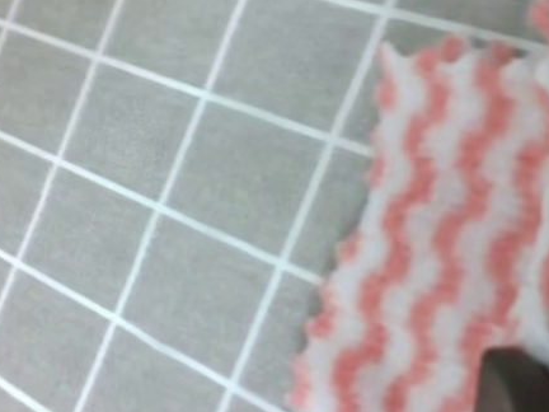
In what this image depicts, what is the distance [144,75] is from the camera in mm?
262

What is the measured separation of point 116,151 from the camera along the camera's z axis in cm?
26.1

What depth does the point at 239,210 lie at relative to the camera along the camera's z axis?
0.239 meters

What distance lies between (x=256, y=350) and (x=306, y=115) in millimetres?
72

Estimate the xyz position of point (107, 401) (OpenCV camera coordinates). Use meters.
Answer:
(-0.054, 0.063, 0.246)

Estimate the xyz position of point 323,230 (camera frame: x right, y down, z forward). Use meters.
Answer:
(0.014, 0.007, 0.226)

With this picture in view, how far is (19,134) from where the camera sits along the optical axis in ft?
0.913

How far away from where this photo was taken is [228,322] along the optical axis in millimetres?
231

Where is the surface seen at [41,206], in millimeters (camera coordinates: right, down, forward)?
(-82, 0, 269)

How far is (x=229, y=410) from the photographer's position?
22.8 cm

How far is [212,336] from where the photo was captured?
0.764 ft

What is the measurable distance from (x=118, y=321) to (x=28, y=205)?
0.188ft

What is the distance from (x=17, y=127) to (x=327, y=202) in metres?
0.124

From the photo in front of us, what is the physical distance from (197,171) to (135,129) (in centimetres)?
2.9

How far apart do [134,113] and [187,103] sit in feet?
0.066

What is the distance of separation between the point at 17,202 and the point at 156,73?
2.74 inches

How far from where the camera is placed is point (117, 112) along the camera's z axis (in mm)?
263

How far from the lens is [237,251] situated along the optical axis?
0.771 feet
